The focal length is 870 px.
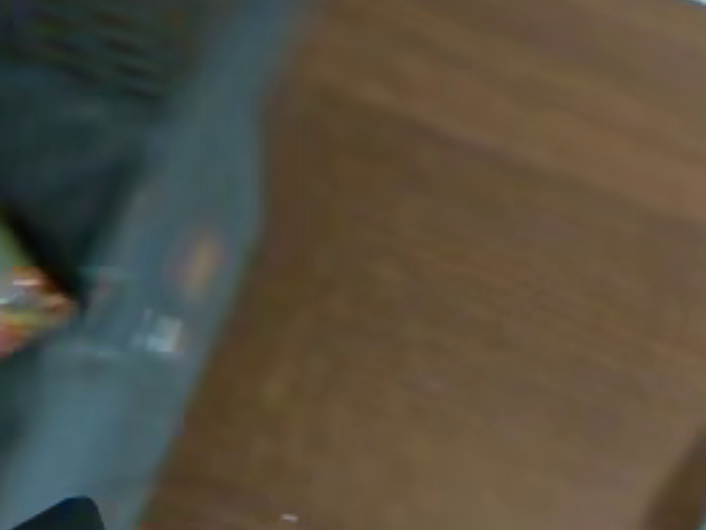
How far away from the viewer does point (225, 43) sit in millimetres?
235

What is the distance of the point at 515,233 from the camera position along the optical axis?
1.684 feet

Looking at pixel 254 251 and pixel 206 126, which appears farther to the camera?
pixel 254 251

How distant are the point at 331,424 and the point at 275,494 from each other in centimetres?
4.6

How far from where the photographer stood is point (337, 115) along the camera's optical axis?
20.99 inches

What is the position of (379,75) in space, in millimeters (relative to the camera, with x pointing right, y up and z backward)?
(18, 117, -539)

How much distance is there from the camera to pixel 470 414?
0.491 m

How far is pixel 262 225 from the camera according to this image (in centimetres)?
51.9

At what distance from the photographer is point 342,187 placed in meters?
0.523

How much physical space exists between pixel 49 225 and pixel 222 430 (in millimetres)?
141

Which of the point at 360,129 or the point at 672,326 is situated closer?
the point at 672,326

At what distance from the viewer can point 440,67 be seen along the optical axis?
1.768 ft

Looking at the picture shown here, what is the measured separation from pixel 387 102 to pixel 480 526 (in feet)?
0.836

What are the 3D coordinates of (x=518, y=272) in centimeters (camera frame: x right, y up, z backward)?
(9.8, -0.5, -50.8)

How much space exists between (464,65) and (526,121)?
5.3 cm

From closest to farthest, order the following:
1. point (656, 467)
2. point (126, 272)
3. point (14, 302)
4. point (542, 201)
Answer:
point (126, 272) < point (14, 302) < point (656, 467) < point (542, 201)

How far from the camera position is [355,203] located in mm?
521

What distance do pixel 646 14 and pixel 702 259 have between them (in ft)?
0.555

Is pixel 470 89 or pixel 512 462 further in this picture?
pixel 470 89

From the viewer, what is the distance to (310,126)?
532mm

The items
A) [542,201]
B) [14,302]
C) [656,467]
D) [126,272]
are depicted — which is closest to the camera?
[126,272]

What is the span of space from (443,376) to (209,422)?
0.423 feet

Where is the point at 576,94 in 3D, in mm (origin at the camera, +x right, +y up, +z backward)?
(142, 108, -532)
